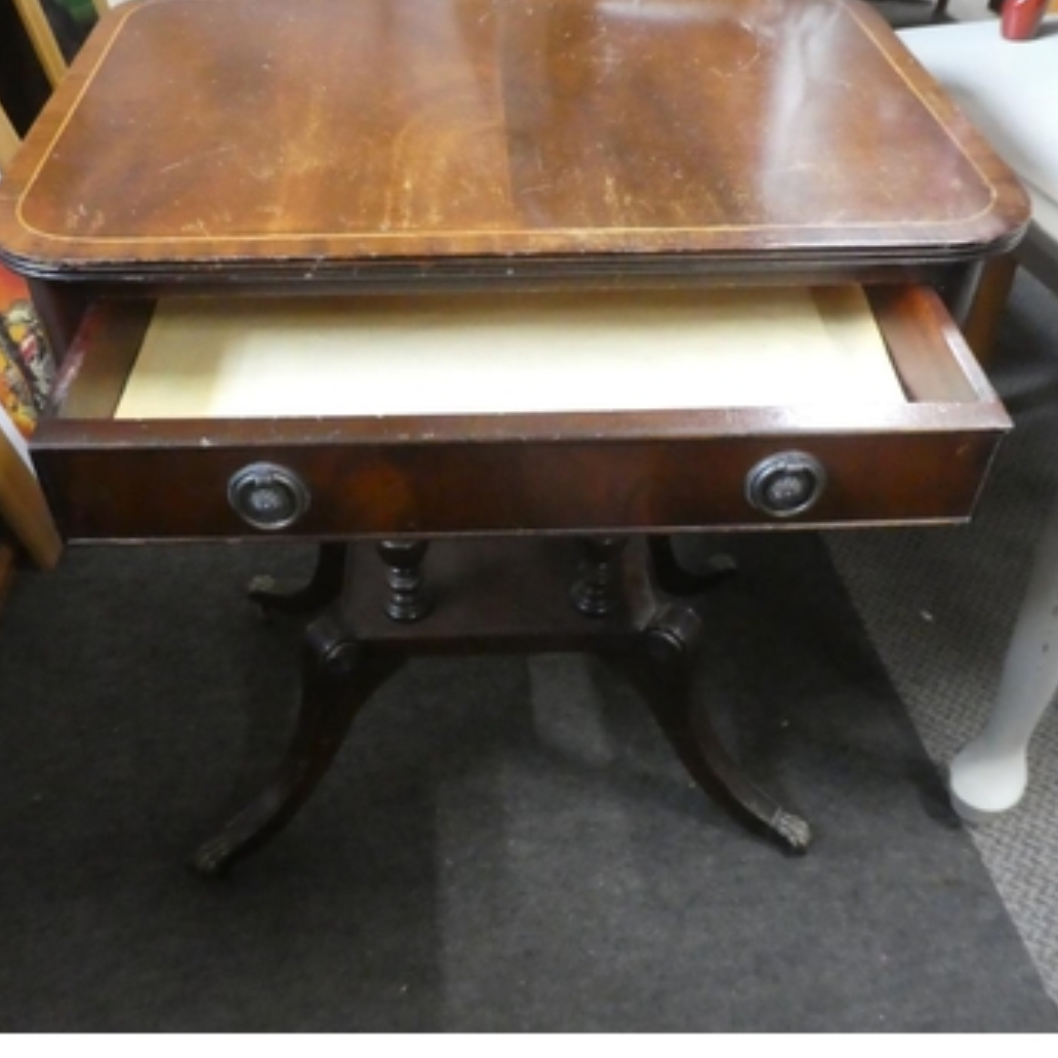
the drawer front at (524, 456) len - 57.0 cm.
max dimension of the open drawer - 58.5 cm.
depth of the open drawer - 84.8 cm.
